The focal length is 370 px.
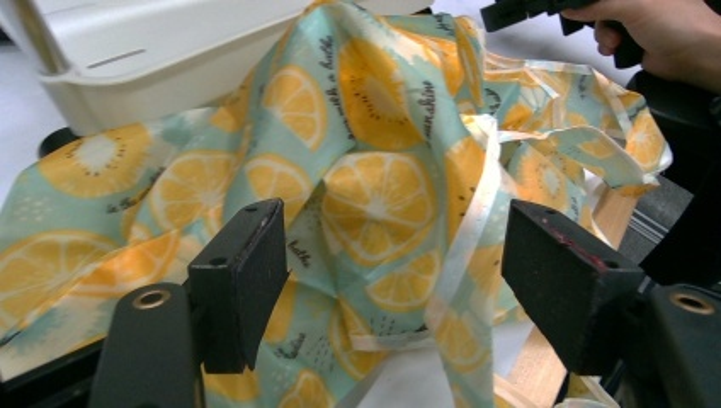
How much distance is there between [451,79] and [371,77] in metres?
0.043

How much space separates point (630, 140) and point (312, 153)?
27.5 cm

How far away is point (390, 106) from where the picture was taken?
0.450ft

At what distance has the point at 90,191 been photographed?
169 millimetres

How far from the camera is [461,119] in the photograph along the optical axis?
5.05 inches

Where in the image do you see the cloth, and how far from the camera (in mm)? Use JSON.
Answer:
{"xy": [374, 189], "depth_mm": 135}

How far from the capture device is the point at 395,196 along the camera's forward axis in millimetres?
137

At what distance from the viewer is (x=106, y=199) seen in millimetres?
173

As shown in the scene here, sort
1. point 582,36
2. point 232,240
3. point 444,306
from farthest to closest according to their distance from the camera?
point 582,36, point 444,306, point 232,240

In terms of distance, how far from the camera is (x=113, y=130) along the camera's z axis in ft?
0.596

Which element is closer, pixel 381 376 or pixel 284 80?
pixel 284 80

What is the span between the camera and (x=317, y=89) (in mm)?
129

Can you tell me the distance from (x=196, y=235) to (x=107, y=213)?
0.189 ft

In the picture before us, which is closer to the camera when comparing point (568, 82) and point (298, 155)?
point (298, 155)

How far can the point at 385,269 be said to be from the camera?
147mm

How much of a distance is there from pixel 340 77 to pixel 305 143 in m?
0.030

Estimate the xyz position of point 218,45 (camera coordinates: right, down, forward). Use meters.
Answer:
(-0.076, -0.085, 0.197)

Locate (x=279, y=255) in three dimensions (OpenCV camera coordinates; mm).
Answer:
(-21, 13, 94)
